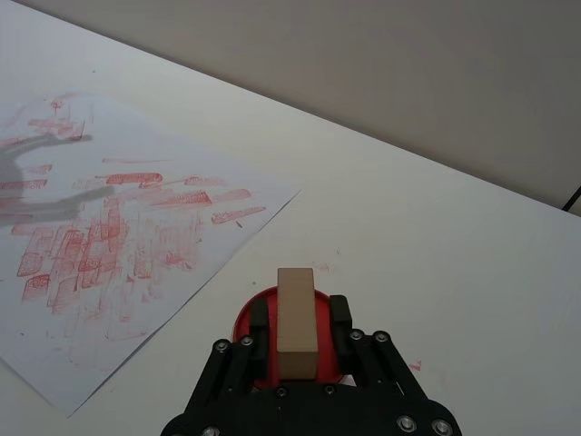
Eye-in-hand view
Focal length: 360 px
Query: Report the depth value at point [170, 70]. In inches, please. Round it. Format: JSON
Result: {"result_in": 17}
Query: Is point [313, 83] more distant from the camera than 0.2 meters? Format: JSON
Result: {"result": true}
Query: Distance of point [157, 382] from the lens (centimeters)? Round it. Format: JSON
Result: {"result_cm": 17}
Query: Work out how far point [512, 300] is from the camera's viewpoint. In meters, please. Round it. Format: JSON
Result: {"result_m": 0.23}
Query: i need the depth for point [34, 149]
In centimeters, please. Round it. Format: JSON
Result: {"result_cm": 29}
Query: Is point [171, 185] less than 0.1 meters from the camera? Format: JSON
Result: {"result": false}
